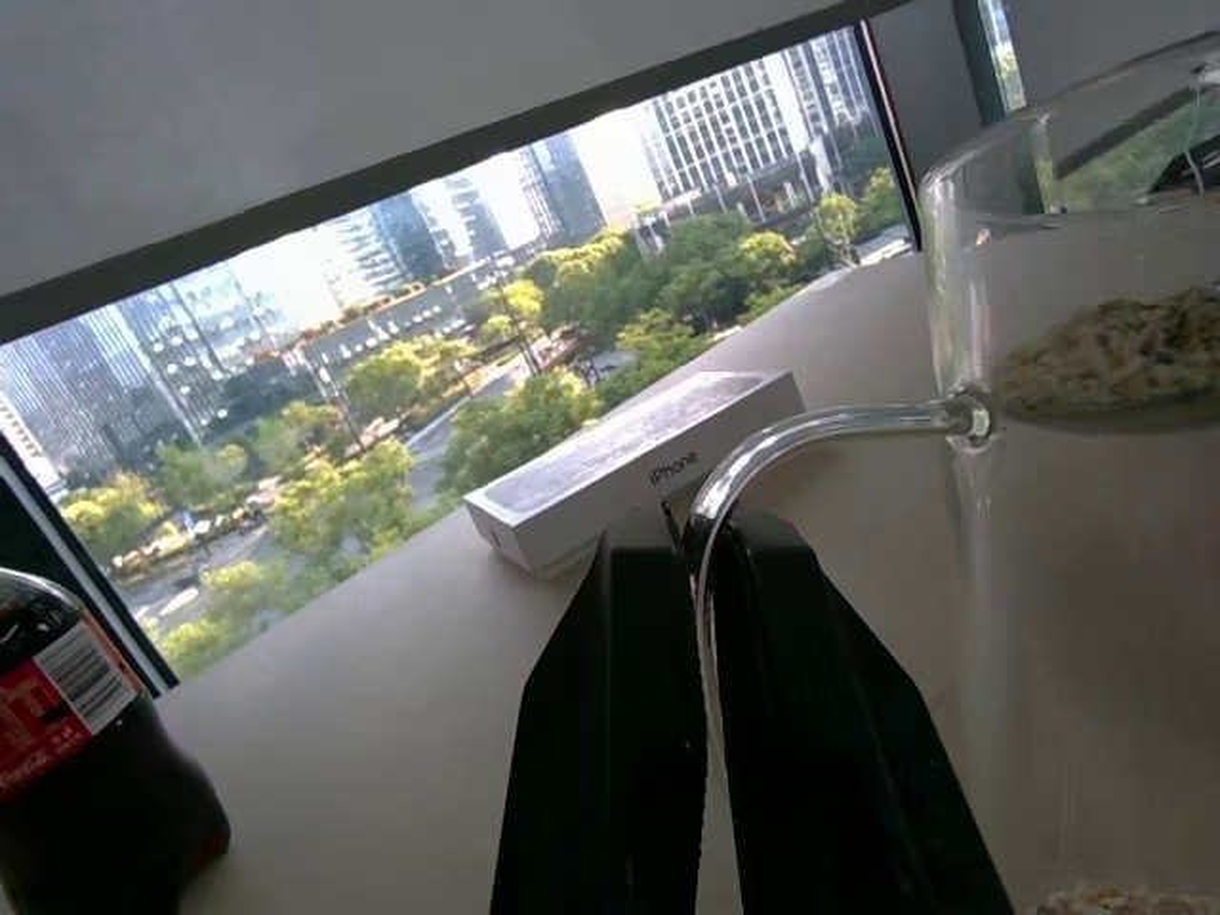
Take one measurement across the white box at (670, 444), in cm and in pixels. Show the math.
True size ≈ 18.8 cm
Endpoints: (492, 544), (792, 377)
Size in the image = √((792 - 492)² + (544 - 377)²) = 343 px
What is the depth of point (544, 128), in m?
0.571
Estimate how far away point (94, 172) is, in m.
0.441
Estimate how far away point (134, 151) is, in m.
0.445
